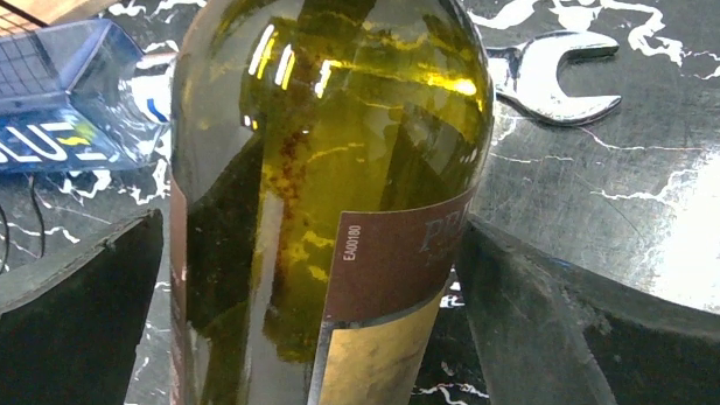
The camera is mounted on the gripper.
Q1. Robot, is the wrench @ [524, 64] under 8 inches from your finger tips? (Y/N)
A1. Y.

Q2. Find: distance between gripper tips and the bottle @ [335, 93]. Measure in inches. Use a full sentence.
A2. Right now, the bottle @ [335, 93] is 2.7 inches from the gripper tips.

